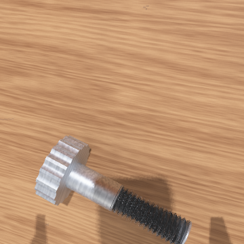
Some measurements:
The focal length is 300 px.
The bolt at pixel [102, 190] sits 15.8 centimeters from the camera.
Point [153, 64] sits 16.6 centimeters from the camera.
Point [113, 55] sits 17.1 centimeters from the camera.
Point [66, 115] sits 18.5 centimeters from the camera.
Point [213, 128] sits 16.3 centimeters from the camera.
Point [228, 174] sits 16.5 centimeters from the camera.
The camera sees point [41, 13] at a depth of 17.8 centimeters.
